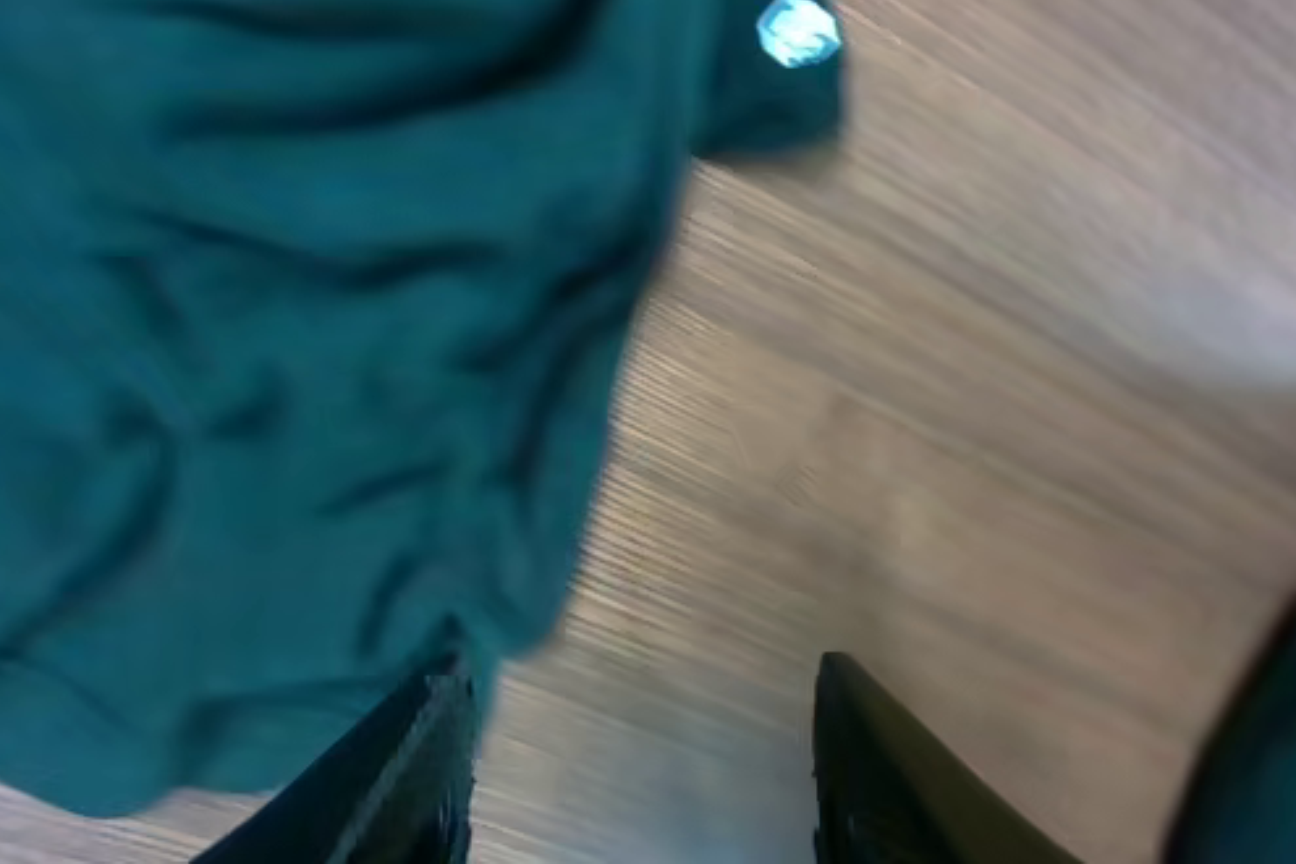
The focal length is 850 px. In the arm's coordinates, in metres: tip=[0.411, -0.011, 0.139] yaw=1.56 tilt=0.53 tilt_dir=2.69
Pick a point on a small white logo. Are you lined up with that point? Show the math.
Small white logo: pixel (797, 24)
Spot straight below the gripper: (527, 533)
Gap right in the picture ≈ 0.074 m
Gap up in the picture ≈ 0.142 m
Picture right, in the arm's axes = (cos(yaw), sin(yaw)) = (cos(1.56), sin(1.56)) = (0.011, 1.000)
Picture up, in the arm's axes = (-sin(yaw), cos(yaw)) = (-1.000, 0.011)
Move = gap right × picture right + gap up × picture up = 0.074 × (0.011, 1.000) + 0.142 × (-1.000, 0.011) = (-0.141, 0.076) m
Goal = tip + move = (0.411, -0.011) + (-0.141, 0.076) = (0.270, 0.065) m
Length of the move = √((-0.141)² + 0.076²) = 0.160 m
Lined up (within 0.02 m)? 0.160 ≥ 0.02, so no
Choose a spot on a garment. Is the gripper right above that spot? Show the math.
Garment: pixel (250, 168)
Spot straight below the gripper: (527, 533)
Gap right in the picture ≈ -0.058 m
Gap up in the picture ≈ 0.076 m
Picture right, in the arm's axes = (cos(yaw), sin(yaw)) = (cos(1.56), sin(1.56)) = (0.011, 1.000)
Picture up, in the arm's axes = (-sin(yaw), cos(yaw)) = (-1.000, 0.011)
Move = gap right × picture right + gap up × picture up = -0.058 × (0.011, 1.000) + 0.076 × (-1.000, 0.011) = (-0.077, -0.057) m
Goal = tip + move = (0.411, -0.011) + (-0.077, -0.057) = (0.334, -0.068) m
Length of the move = √((-0.077)² + (-0.057)²) = 0.096 m
Lined up (within 0.02 m)? 0.096 ≥ 0.02, so no
